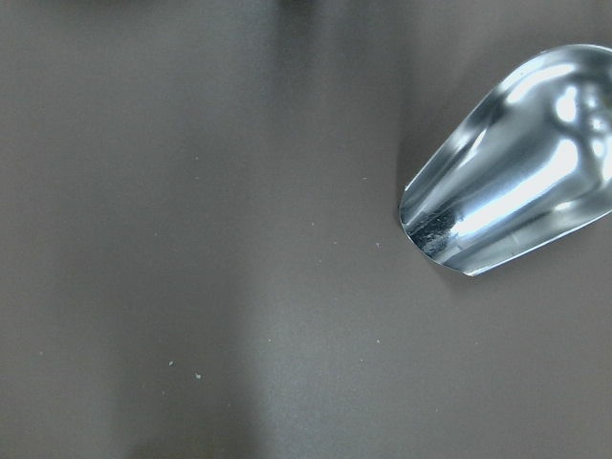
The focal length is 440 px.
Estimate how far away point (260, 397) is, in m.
0.286
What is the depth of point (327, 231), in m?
0.277
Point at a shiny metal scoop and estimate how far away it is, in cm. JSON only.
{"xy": [519, 177], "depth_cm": 26.1}
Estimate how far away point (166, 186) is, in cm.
27.2
